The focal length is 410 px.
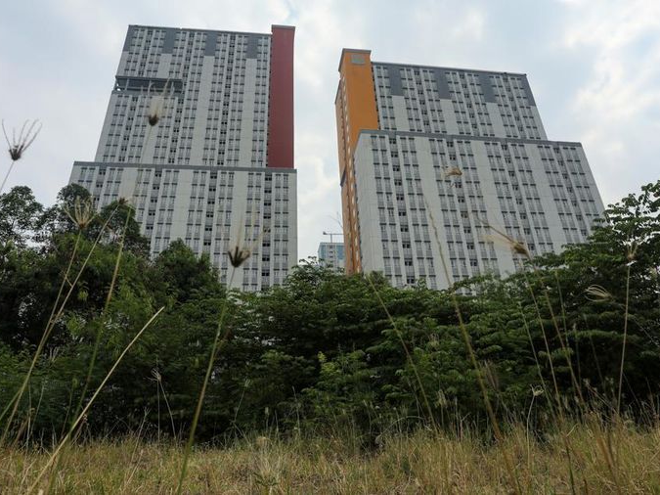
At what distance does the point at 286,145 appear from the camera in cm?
7372

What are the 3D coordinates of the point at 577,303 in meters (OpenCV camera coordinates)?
(4.70, 1.07, 8.02)

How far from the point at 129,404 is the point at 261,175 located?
202 ft

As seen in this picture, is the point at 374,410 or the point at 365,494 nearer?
the point at 365,494

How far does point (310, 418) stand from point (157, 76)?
82.0m

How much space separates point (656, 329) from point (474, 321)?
372 cm

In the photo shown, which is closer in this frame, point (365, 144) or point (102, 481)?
point (102, 481)

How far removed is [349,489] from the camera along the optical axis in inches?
109

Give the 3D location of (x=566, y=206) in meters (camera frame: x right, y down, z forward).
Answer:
(33.20, -5.71, 59.25)

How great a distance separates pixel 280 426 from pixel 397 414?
9.19 ft

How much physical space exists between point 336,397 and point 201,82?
80.5 meters

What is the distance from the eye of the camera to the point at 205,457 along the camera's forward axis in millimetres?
4369

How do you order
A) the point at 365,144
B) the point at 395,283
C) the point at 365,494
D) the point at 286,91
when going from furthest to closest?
1. the point at 286,91
2. the point at 365,144
3. the point at 395,283
4. the point at 365,494

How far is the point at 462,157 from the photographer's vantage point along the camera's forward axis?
62494 millimetres

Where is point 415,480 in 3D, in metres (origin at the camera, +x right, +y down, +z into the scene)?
(0.58, 1.59, 2.84)

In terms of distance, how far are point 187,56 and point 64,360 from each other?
83851 mm

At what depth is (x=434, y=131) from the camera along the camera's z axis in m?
69.2

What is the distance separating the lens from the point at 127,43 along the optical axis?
7635 cm

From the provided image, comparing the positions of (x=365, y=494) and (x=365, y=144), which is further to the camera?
(x=365, y=144)

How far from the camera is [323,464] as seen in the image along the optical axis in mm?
3502

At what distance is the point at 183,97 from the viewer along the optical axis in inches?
2893

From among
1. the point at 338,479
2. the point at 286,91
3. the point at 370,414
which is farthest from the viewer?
the point at 286,91

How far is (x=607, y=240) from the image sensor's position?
8988mm
